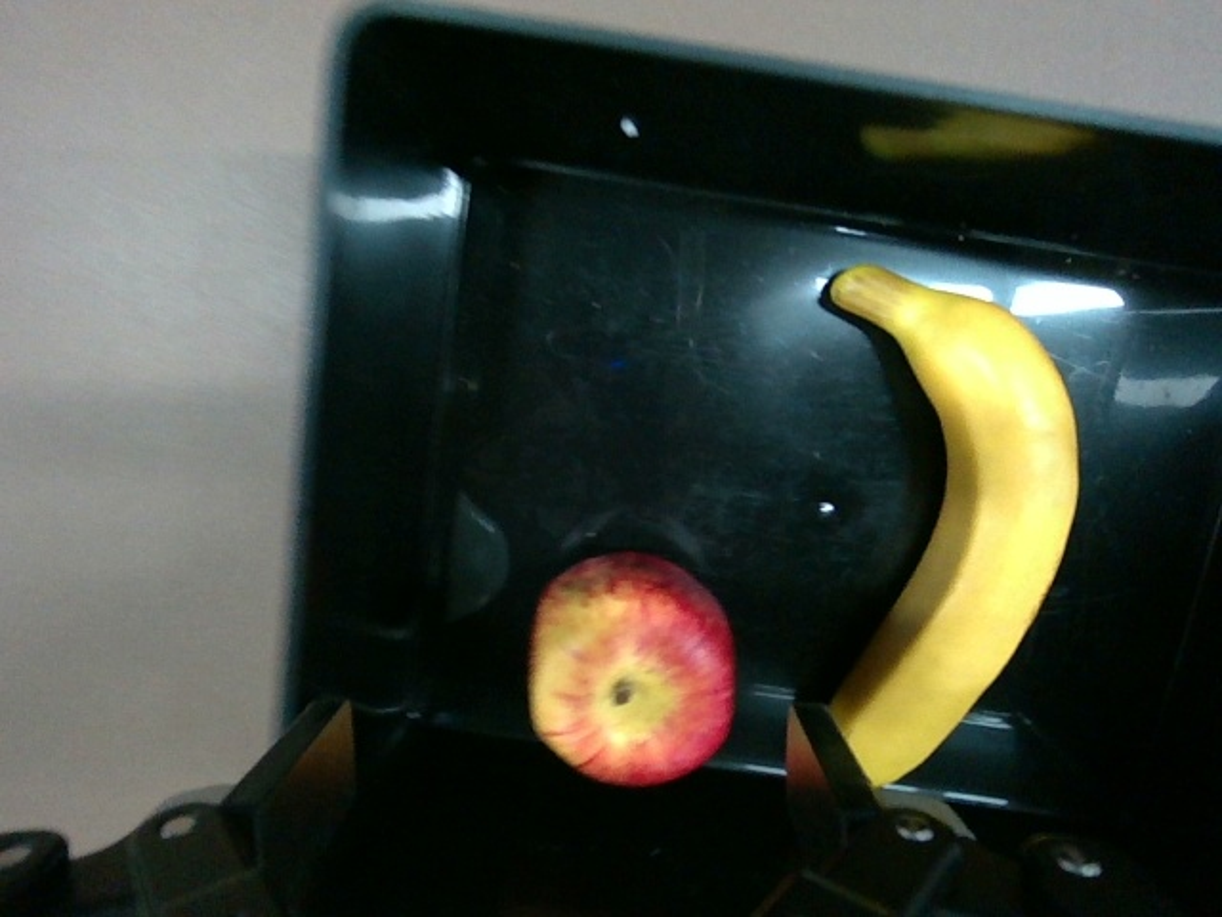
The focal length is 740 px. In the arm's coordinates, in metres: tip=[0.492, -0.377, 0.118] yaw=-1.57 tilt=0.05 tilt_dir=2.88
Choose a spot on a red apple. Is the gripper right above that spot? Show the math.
Red apple: at (631, 667)
Where the gripper would land: (585, 647)
Offset right in the picture ≈ 0.014 m
Offset up in the picture ≈ -0.007 m
Picture right, in the arm's axes = (cos(yaw), sin(yaw)) = (cos(-1.57), sin(-1.57)) = (0.001, -1.000)
Picture up, in the arm's axes = (-sin(yaw), cos(yaw)) = (1.000, 0.001)
Move = offset right · picture right + offset up · picture up = 0.014 · (0.001, -1.000) + (-0.007) · (1.000, 0.001) = (-0.007, -0.014) m
Target = tip + move = (0.492, -0.377) + (-0.007, -0.014) = (0.485, -0.391) m
Length of the move = √((-0.007)² + (-0.014)²) = 0.016 m
Lined up (within 0.02 m)? 0.016 < 0.02, so yes
